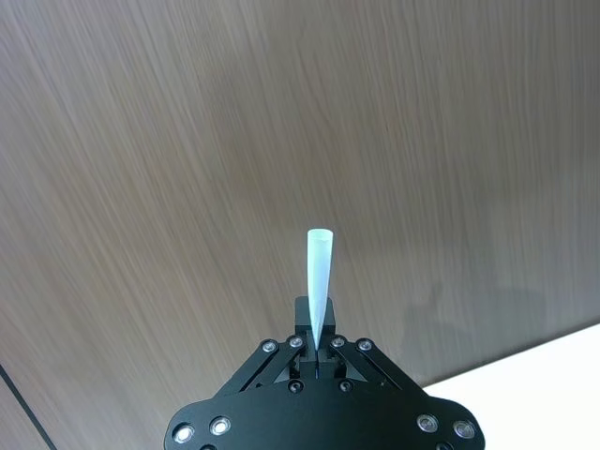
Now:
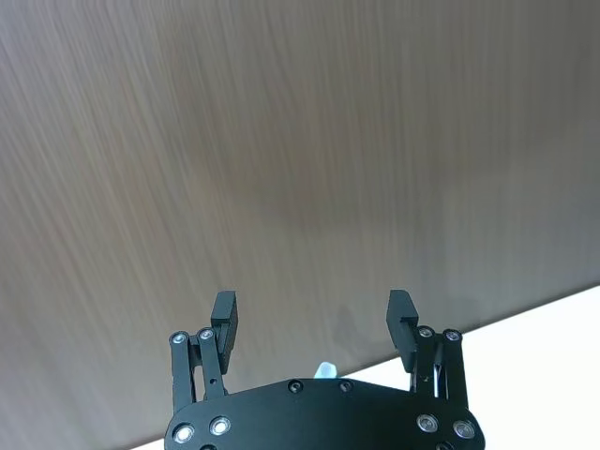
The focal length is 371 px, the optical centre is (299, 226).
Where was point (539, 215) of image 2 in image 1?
[574, 248]
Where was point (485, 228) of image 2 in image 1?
[518, 264]
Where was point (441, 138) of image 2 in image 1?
[467, 183]
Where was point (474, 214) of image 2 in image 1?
[506, 252]
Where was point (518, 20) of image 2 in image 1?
[536, 68]
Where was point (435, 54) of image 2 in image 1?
[456, 107]
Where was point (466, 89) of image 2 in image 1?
[489, 136]
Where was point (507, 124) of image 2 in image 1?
[533, 164]
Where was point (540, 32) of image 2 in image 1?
[559, 77]
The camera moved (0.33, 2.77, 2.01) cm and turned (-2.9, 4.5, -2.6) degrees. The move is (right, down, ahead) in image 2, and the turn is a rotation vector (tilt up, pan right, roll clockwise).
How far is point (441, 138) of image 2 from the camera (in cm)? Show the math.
Same point in image 1: (467, 183)
Lens distortion: small
Without the rotation = (467, 183) rotated by (2.9, -4.5, 2.6) degrees = (436, 172)
Parallax in y = 172 - 138 = 34 px
Pixels from centre = 172 - 226 = -54 px
Depth = (focal length * move down - pixels from centre * move ahead) / parallax = (371 * 2.77 - (-54) * 2.01) / 34 = (1027.67 - (-108.54)) / 34 = 1136.21 / 34 = 33.4 cm
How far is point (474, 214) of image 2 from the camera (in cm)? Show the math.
Same point in image 1: (506, 252)
Lens distortion: small
Without the rotation = (506, 252) rotated by (2.9, -4.5, 2.6) degrees = (468, 241)
Parallax in y = 241 - 214 = 27 px
Pixels from centre = 241 - 226 = 15 px
Depth = (focal length * move down - pixels from centre * move ahead) / parallax = (371 * 2.77 - 15 * 2.01) / 27 = (1027.67 - 30.15) / 27 = 997.52 / 27 = 36.9 cm
